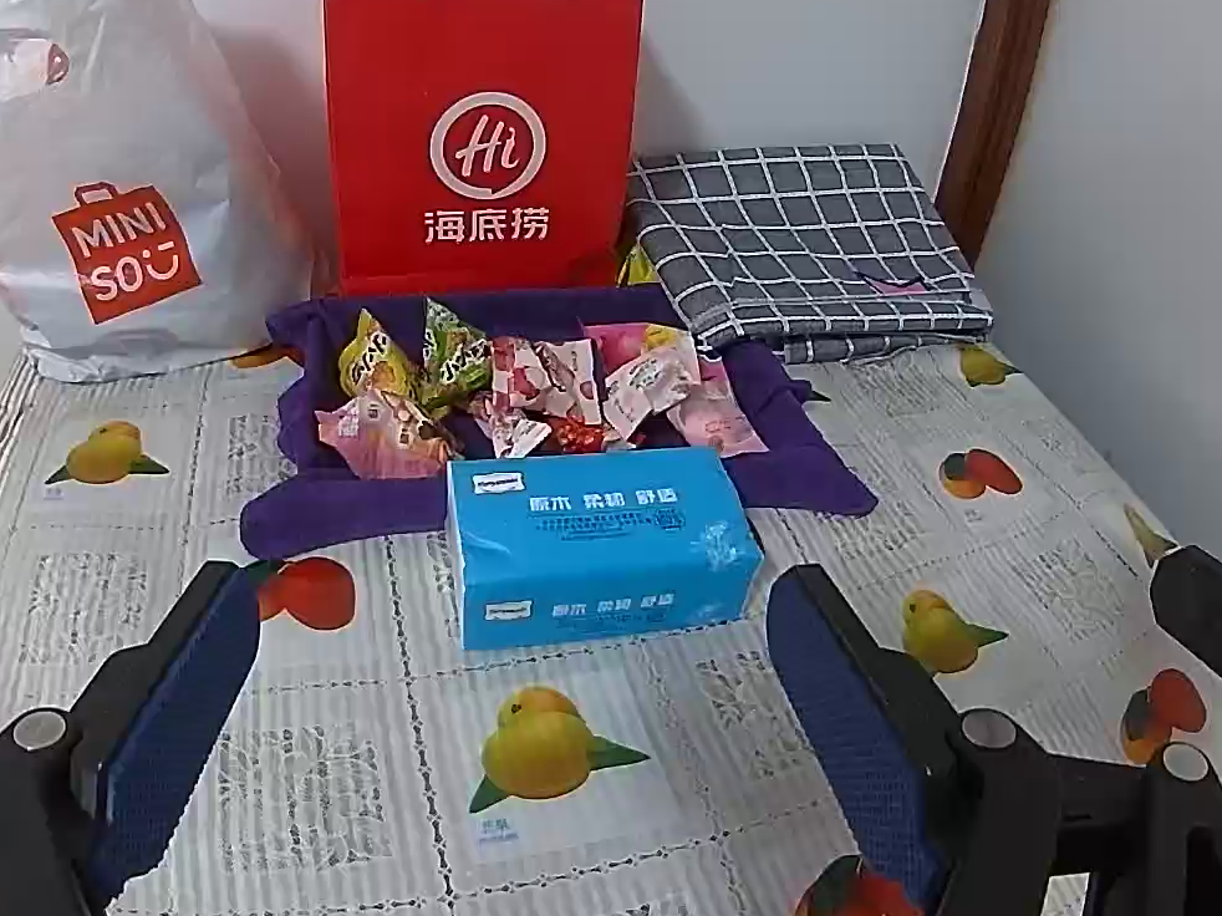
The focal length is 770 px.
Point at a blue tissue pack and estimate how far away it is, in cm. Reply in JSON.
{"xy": [599, 545], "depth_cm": 36.6}
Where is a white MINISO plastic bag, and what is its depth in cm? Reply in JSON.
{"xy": [90, 176], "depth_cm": 43.7}
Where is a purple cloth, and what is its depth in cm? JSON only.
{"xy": [326, 520], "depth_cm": 42.0}
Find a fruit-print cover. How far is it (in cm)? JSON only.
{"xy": [550, 846], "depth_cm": 29.0}
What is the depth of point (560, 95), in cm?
52.3
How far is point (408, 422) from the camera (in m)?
0.44
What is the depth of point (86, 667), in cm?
34.1
